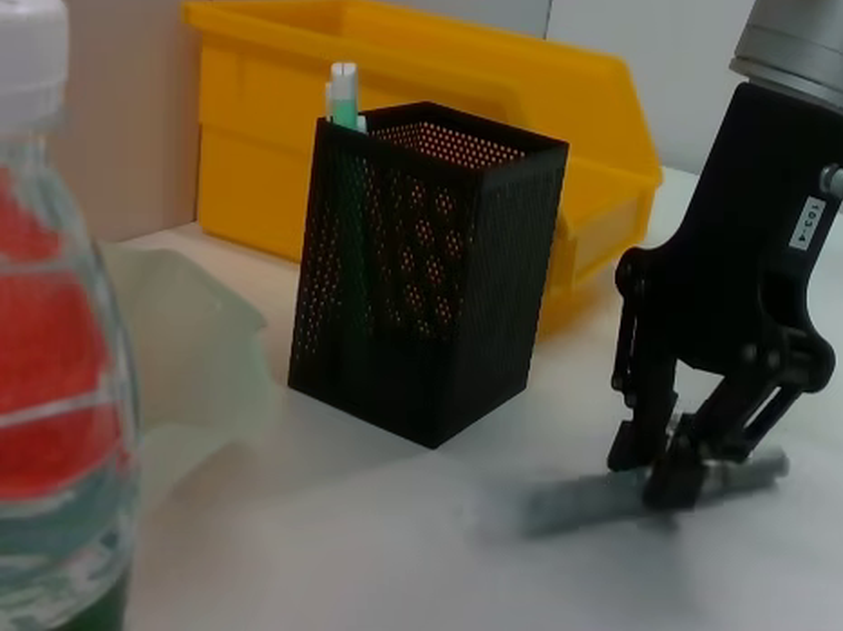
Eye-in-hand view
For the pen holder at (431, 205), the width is 10 cm.
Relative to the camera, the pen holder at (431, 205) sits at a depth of 39 cm.
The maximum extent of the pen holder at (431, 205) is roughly 14 cm.
